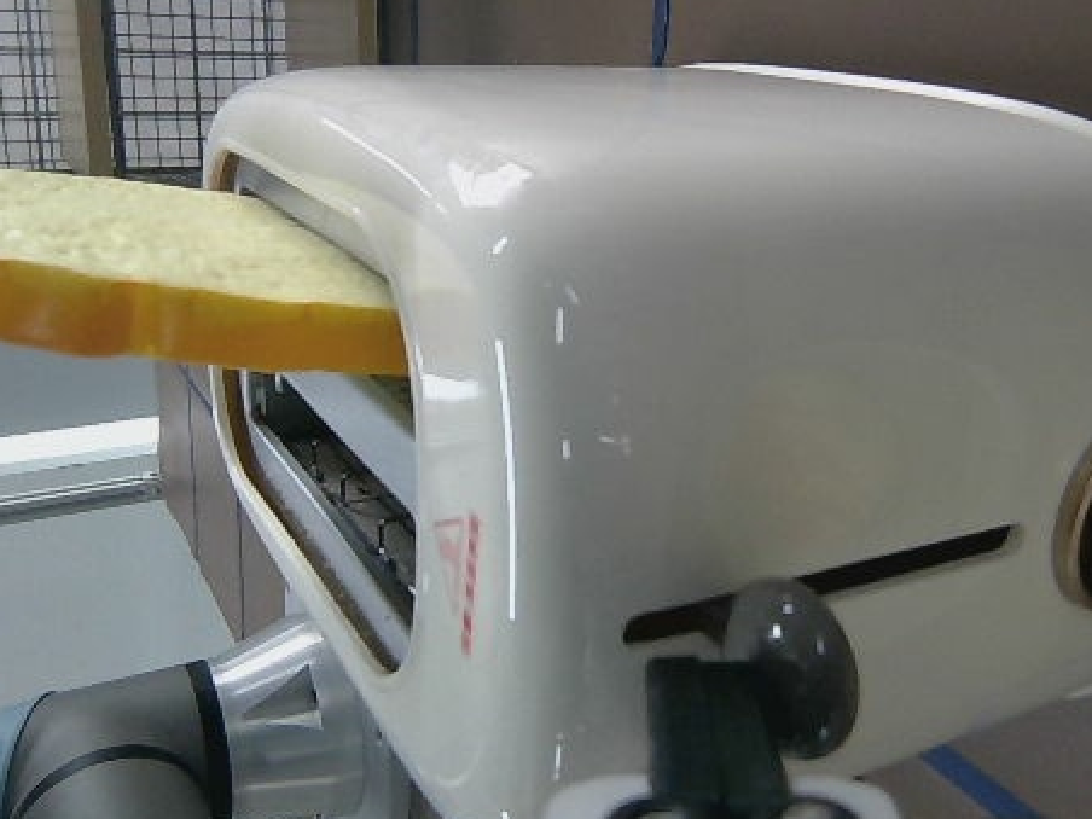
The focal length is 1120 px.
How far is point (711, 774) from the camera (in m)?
0.12
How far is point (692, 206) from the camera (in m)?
0.17
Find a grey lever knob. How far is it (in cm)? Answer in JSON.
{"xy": [788, 651], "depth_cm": 15.2}
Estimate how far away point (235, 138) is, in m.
0.27
